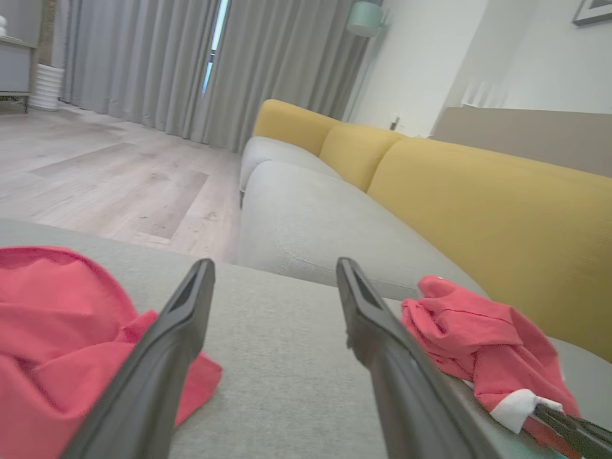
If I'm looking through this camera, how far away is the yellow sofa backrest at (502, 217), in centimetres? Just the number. 86.6
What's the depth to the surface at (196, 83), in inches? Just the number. 124.8
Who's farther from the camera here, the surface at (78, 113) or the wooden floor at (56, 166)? surface at (78, 113)
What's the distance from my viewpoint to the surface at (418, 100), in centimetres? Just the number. 209.2
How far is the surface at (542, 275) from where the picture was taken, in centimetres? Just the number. 72.4
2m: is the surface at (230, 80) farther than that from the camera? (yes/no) Yes
